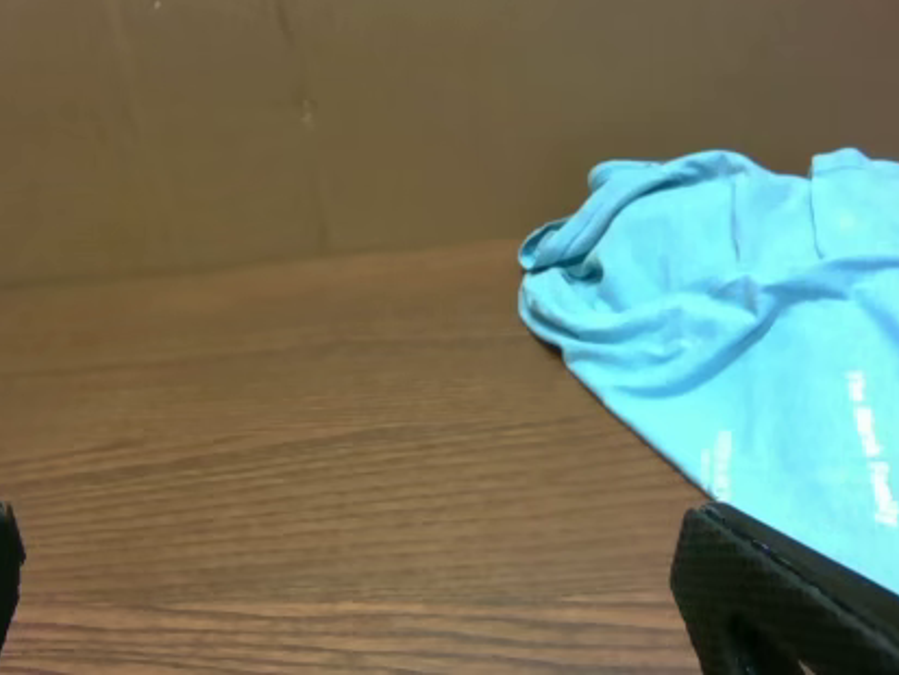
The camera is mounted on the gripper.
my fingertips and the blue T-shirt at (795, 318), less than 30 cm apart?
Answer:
no
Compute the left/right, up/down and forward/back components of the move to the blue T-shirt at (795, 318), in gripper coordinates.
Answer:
right 23.1 cm / down 9.8 cm / forward 25.3 cm
